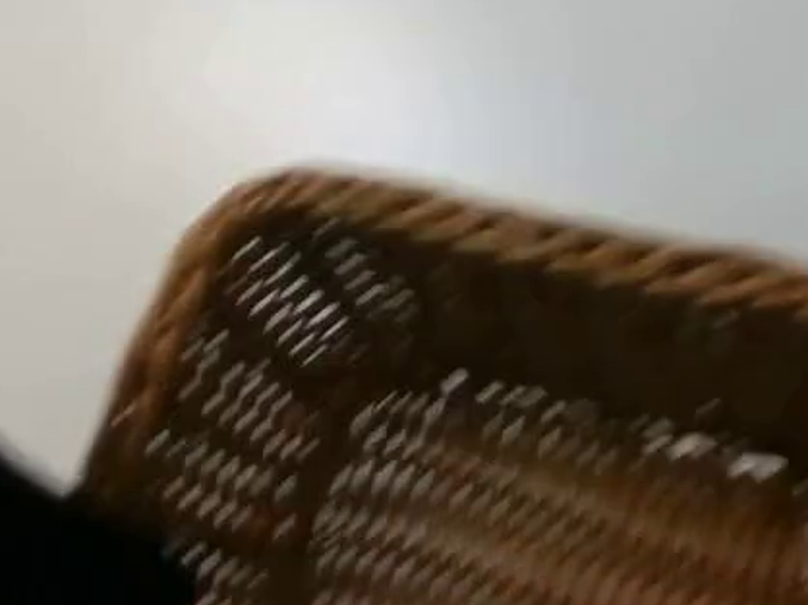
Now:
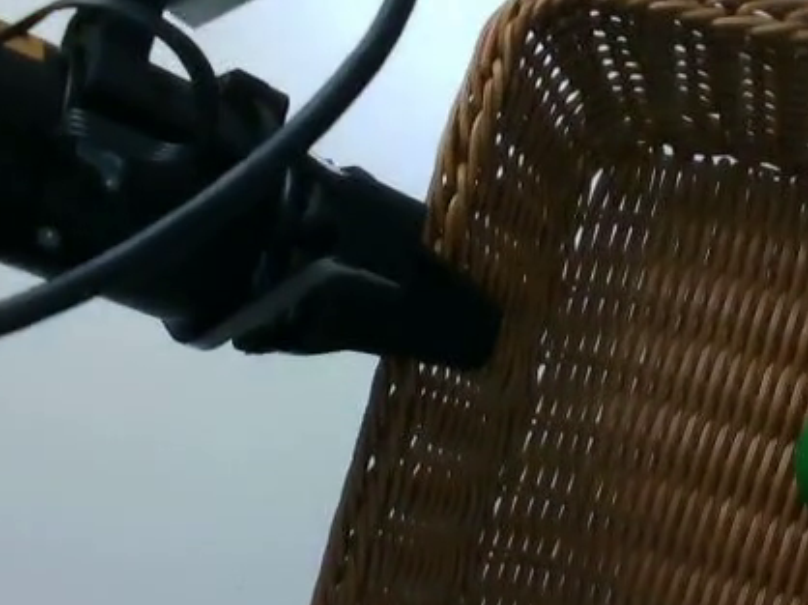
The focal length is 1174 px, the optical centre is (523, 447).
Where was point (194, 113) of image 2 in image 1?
moved
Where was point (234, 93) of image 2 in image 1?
moved
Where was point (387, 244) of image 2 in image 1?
moved
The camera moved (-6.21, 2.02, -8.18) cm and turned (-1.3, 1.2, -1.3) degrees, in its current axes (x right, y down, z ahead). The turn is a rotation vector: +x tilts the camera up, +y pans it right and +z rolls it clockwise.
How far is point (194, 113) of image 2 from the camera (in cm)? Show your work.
In image 1: it moved, so can't triangulate
Depth by eye ≈ 28.8 cm
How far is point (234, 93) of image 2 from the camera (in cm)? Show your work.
In image 1: it moved, so can't triangulate
Depth by eye ≈ 30.5 cm
